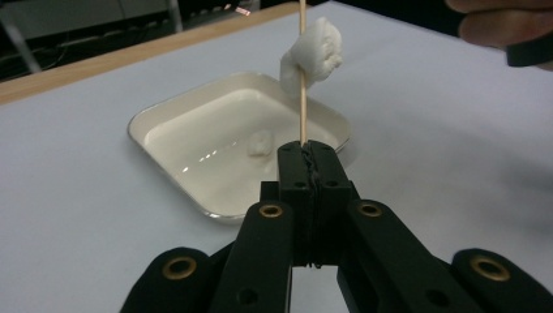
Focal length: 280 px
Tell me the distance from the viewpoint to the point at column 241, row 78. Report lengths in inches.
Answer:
12.1 in
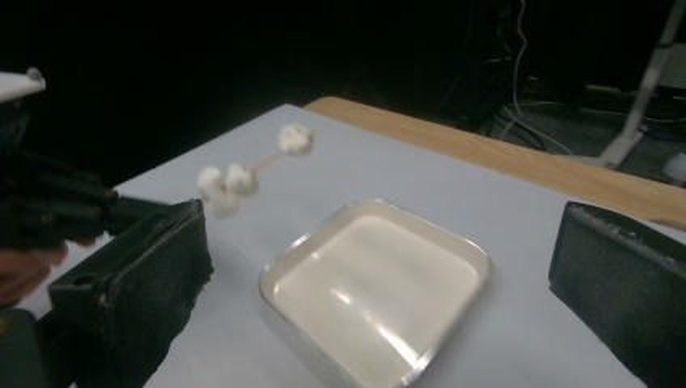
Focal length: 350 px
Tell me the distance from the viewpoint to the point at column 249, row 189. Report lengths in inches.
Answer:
8.6 in
